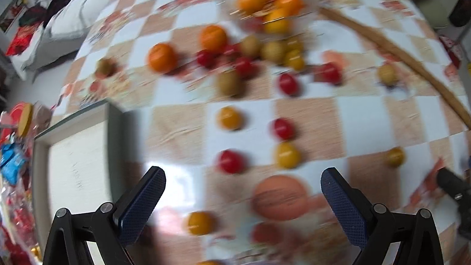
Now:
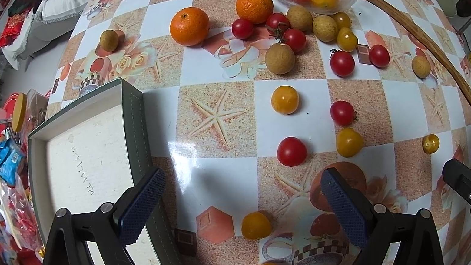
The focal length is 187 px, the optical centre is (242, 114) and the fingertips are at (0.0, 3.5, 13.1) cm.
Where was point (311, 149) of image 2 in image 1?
[250, 161]
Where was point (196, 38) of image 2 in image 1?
[167, 67]
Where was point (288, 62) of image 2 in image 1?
[230, 86]
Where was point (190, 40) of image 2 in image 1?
[162, 70]
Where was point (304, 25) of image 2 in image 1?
[254, 52]
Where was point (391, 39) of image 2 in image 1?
[352, 56]
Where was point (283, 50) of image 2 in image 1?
[225, 76]
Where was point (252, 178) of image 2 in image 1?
[199, 183]
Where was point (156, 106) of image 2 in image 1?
[133, 122]
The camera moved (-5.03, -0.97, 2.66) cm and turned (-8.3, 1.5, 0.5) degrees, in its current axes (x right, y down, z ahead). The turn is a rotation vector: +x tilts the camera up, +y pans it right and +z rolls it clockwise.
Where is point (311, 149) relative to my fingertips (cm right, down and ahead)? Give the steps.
In image 1: (250, 161)
Lens distortion: small
Corrected for the turn = (250, 161) rotated by (8.3, -1.5, -0.5) degrees = (245, 133)
Parallax in x = 245 − 311 = -66 px
Pixels from centre = 245 − 242 = 3 px
Depth = (focal length × move right − pixels from centre × move ahead) / parallax = (187 × (-5.03) − 3 × 2.66) / (-66) = (-940.61 − 7.98) / (-66) = -948.59 / (-66) = 14.4 cm
Right of the camera ≈ 5.6 cm
Down from the camera ≈ 2.8 cm
From the fingertips = (right, down, depth) − fingertips = (5.6, 2.8, 14.4) − (0.0, 3.5, 13.1) = (5.6, -0.7, 1.3) cm
Would closing now pinch that exact spot? no
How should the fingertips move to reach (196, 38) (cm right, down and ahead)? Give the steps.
In image 1: (167, 67)
Lens distortion: too large to triangulate
Depth ≈ 15.6 cm
Right of the camera ≈ -4.2 cm
Down from the camera ≈ -6.9 cm
From the fingertips = (right, down, depth) − fingertips = (-4.2, -6.9, 15.6) − (0.0, 3.5, 13.1) = (-4.2, -10.4, 2.5) cm
Would closing now pinch that exact spot? no
